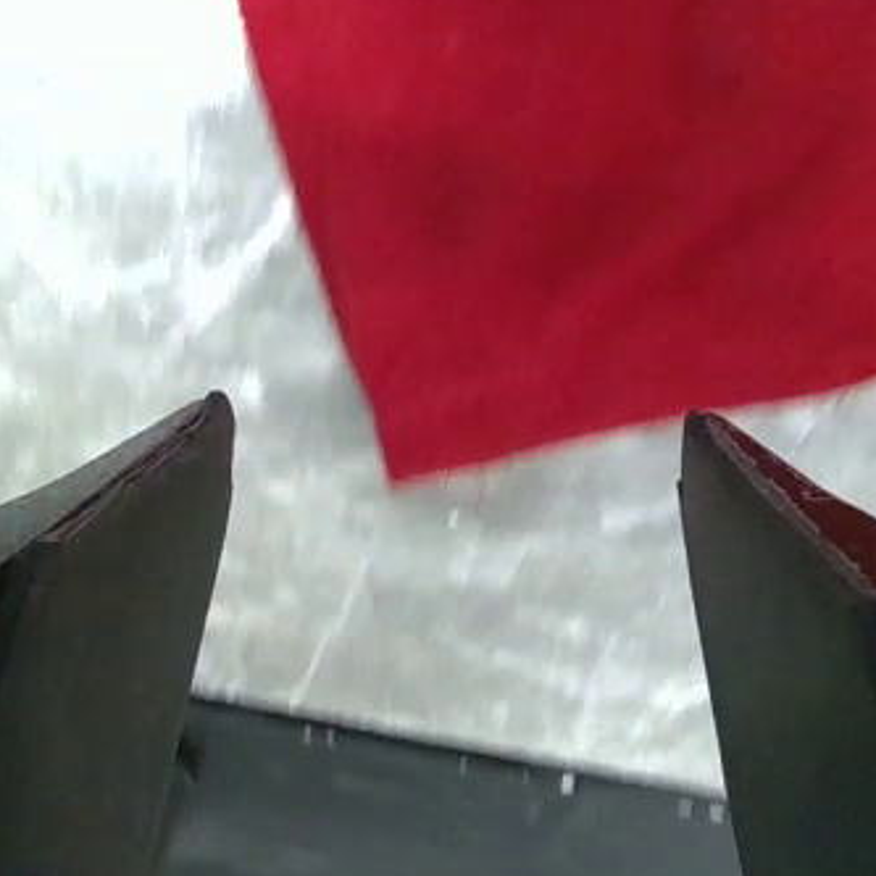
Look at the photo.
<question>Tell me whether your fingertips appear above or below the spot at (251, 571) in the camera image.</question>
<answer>Above</answer>
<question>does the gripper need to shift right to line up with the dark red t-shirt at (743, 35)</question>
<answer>Yes</answer>
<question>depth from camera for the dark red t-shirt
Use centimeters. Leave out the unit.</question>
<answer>20.0</answer>
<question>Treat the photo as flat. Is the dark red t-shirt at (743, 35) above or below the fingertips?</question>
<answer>Above</answer>
